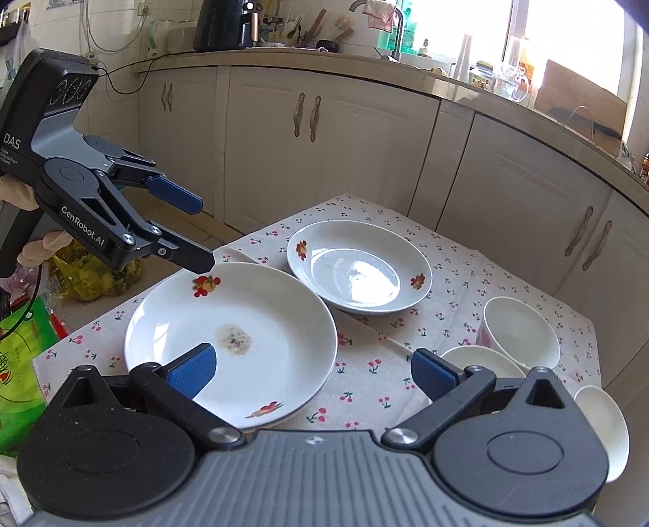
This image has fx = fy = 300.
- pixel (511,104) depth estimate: 0.439 m.
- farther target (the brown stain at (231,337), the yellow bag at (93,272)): The yellow bag.
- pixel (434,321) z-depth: 0.329 m.
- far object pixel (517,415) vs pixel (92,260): Pixel (92,260).
